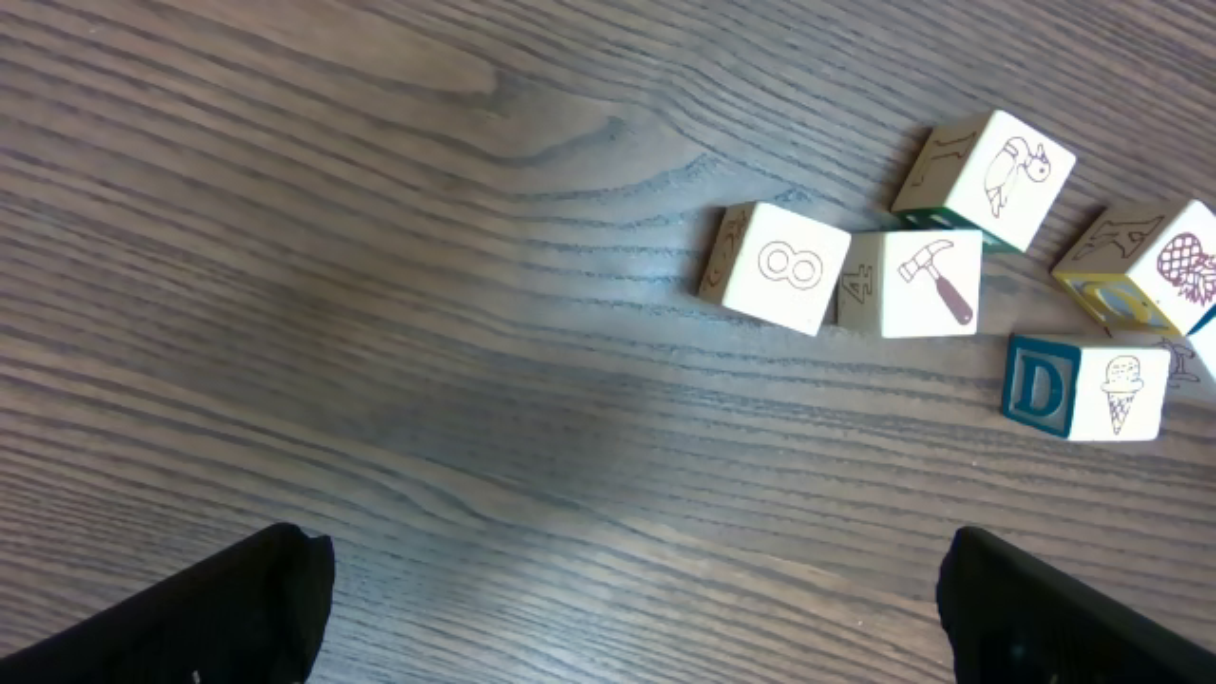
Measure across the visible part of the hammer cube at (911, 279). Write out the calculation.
Actual size ≈ 2.9 cm
Edges: (911, 232), (911, 337)
Size in the image = 337 − 232 = 105 px
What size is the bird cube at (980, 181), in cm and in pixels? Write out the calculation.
Actual size ≈ 3.9 cm
Edges: (922, 150), (1044, 216)
Size in the image = √((1044 − 922)² + (216 − 150)²) = 139 px
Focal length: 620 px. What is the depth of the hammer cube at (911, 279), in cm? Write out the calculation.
Depth = focal length × actual size ÷ size in the image = 620 × 2.9 ÷ 105 = 17.1 cm
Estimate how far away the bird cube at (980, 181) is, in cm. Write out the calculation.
Depth = focal length × actual size ÷ size in the image = 620 × 3.9 ÷ 139 = 17.4 cm
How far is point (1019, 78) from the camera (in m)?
0.199
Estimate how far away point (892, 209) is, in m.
0.197
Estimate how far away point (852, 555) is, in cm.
21.7
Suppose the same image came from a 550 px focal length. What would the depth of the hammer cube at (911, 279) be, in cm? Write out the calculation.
Depth = focal length × actual size ÷ size in the image = 550 × 2.9 ÷ 105 = 15.2 cm
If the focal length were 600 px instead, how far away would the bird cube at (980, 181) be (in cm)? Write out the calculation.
Depth = focal length × actual size ÷ size in the image = 600 × 3.9 ÷ 139 = 16.8 cm
